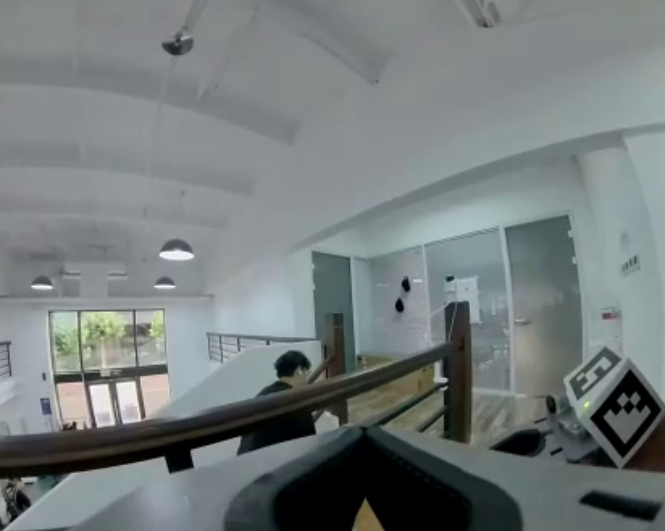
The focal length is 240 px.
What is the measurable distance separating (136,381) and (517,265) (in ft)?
31.143

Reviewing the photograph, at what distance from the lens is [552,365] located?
232.5 cm

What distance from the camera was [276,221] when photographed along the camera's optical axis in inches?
144.78

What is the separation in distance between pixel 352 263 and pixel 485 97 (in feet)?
11.707

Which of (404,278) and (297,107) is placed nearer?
(297,107)

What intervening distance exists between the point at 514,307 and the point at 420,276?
1.635 m

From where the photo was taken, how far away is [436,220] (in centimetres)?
396.5

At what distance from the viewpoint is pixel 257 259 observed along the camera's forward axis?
4072 mm

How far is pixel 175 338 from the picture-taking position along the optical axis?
6101 millimetres

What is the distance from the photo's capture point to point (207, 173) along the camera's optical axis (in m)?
4.136

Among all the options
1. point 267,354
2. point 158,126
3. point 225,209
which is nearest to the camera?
point 267,354

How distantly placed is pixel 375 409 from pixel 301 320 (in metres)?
1.714

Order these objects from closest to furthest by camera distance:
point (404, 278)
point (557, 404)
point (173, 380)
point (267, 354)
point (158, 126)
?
point (557, 404), point (267, 354), point (158, 126), point (404, 278), point (173, 380)

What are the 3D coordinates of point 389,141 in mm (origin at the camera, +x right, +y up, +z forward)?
(506, 1171, 2186)

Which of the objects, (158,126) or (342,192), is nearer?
(342,192)

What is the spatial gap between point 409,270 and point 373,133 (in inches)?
101.97

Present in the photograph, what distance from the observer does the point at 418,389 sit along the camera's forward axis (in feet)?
11.006

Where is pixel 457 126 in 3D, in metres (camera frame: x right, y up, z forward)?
(0.925, 1.110, 1.682)

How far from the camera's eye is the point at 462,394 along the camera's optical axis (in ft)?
4.770

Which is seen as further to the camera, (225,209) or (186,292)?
(186,292)

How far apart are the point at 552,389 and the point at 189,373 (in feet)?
26.835

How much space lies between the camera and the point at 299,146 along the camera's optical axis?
3.421 meters

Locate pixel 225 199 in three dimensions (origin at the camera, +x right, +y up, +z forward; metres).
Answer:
(-2.150, 1.366, 4.838)
